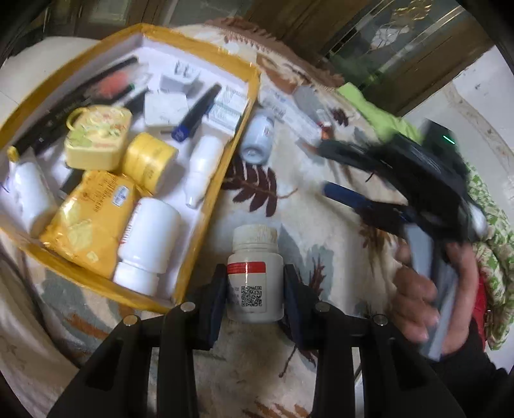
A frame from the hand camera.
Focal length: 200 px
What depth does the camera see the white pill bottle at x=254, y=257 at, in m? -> 0.105m
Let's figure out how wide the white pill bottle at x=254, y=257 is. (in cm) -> 3.1cm
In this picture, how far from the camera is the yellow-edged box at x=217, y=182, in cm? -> 15.2cm
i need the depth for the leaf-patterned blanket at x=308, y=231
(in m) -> 0.225m
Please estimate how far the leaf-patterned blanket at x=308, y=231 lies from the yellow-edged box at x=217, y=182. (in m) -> 0.125m
